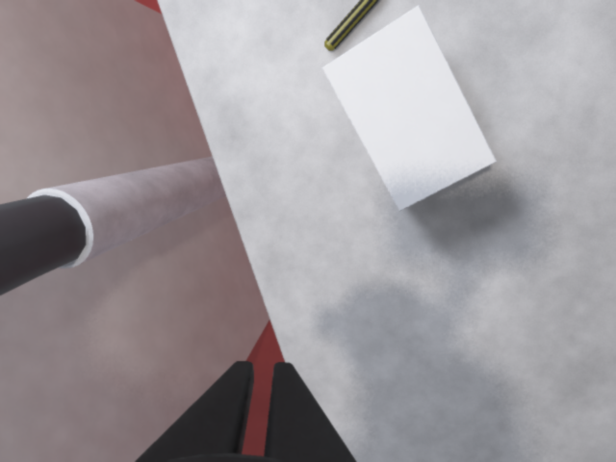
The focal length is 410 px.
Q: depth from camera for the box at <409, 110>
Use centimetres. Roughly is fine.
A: ~30 centimetres
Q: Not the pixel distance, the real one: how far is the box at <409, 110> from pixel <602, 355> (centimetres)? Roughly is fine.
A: ~31 centimetres
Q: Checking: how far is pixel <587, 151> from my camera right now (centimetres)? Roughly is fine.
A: ~36 centimetres
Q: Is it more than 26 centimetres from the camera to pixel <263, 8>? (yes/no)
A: Yes
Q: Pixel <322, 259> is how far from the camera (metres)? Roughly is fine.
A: ~0.42 metres
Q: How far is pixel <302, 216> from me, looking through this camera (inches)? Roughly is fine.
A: ~16 inches
